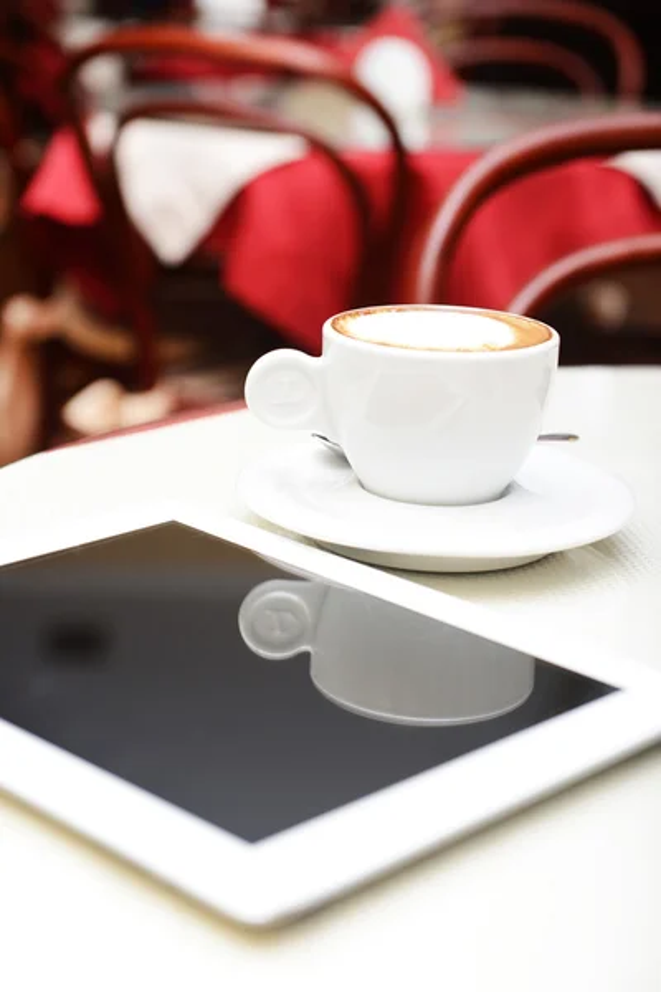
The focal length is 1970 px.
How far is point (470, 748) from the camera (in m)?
0.58
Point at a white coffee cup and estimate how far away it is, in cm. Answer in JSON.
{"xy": [418, 399], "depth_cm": 74.0}
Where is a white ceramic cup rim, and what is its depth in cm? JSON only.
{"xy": [440, 352], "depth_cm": 73.4}
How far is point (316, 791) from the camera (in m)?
0.55
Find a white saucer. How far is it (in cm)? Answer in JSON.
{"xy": [438, 529], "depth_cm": 72.8}
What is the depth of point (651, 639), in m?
0.67
